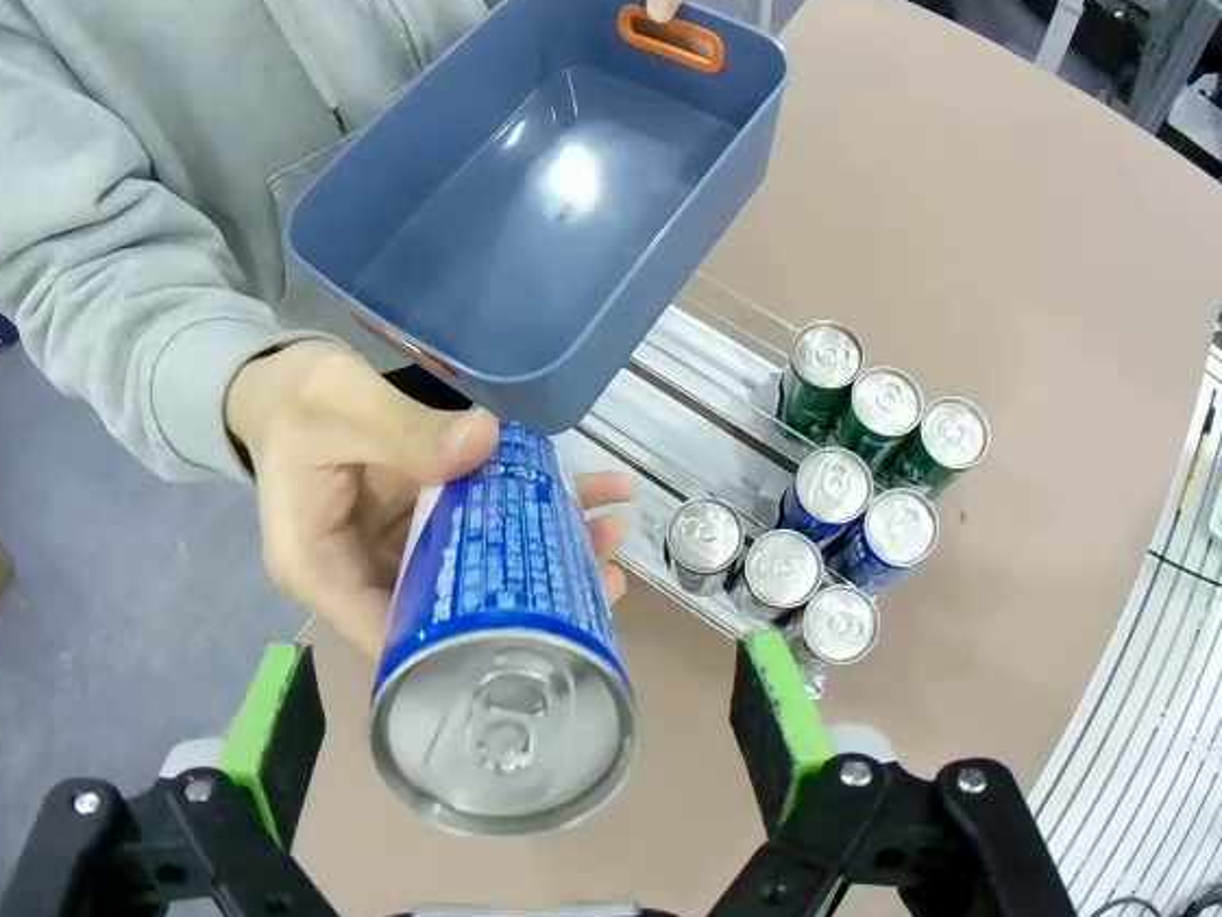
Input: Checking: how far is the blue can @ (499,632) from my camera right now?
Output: 121 mm
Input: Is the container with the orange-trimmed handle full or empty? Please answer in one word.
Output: Empty
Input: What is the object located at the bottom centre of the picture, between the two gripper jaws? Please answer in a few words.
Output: A blue drink can
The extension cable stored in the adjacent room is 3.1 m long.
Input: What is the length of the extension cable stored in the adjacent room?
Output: The extension cable is 3.1 m long.
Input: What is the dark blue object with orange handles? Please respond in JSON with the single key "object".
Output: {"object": "storage bin"}
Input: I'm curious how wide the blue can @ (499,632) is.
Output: 40 mm
